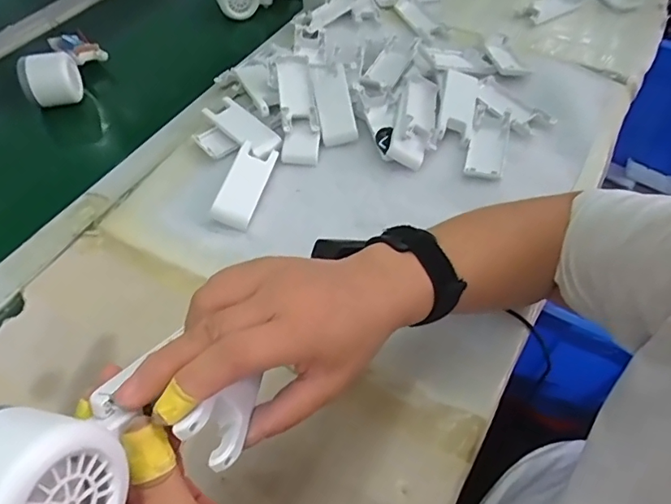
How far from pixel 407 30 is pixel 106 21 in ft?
1.672

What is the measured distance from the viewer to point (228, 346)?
0.232 m

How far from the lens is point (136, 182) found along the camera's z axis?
519 mm

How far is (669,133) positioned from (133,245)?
2.479 ft

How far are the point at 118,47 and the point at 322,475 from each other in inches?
31.29

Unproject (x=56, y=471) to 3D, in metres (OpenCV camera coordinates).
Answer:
(-0.102, 0.080, 0.186)

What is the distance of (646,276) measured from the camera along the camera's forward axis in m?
0.281

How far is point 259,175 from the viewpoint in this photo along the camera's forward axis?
0.514m

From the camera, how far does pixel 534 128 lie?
0.556 meters

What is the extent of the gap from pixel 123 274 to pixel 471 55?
1.560ft

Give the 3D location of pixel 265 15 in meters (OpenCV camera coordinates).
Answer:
(-0.102, -0.341, 0.733)

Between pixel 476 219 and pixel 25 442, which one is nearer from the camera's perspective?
pixel 25 442

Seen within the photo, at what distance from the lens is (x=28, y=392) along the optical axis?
40.4 centimetres

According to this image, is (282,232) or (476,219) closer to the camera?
(476,219)

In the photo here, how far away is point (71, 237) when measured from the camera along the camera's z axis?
0.489 m

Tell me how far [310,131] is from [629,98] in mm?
383

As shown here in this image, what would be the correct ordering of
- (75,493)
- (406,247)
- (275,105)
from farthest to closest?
(275,105)
(406,247)
(75,493)

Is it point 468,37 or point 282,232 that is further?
point 468,37

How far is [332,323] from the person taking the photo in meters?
0.255

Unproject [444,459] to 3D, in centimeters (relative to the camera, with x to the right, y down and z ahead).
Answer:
(8.1, 15.4, 37.6)

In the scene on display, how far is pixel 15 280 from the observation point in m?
0.464

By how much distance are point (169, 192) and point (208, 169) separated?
47 mm

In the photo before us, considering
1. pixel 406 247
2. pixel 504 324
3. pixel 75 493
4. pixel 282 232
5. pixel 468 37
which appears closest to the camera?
pixel 75 493
